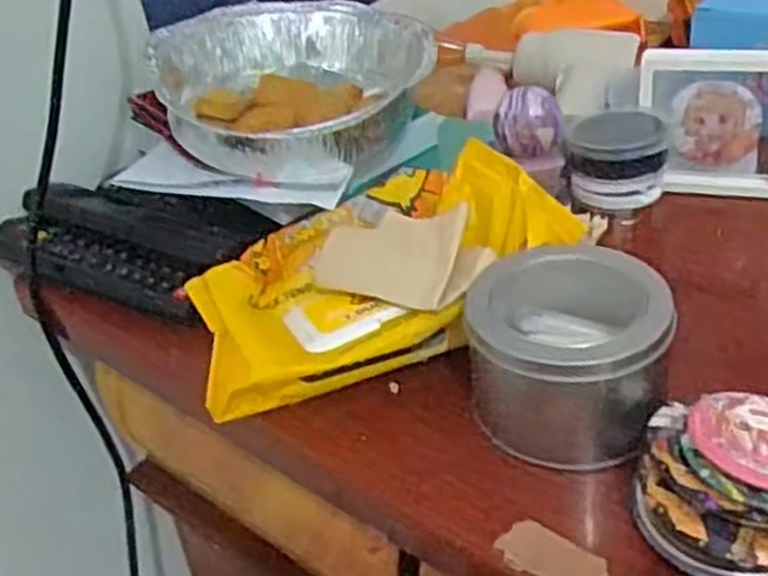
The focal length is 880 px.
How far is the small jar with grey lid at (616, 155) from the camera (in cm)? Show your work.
Endpoints: (615, 110), (615, 213)
Physical size ~ 6.2 cm
Size in pixels = 213 - 110 = 103 px
Distance = focal length * physical size / size in pixels = 880 * 6.2 / 103 = 53.0 cm
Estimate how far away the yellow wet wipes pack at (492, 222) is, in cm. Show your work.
Endpoints: (206, 405), (583, 222)
Physical size ~ 22.3 cm
Size in pixels = sqrt((583 - 206)**2 + (405 - 222)**2) = 419 px
Distance = focal length * physical size / size in pixels = 880 * 22.3 / 419 = 46.8 cm
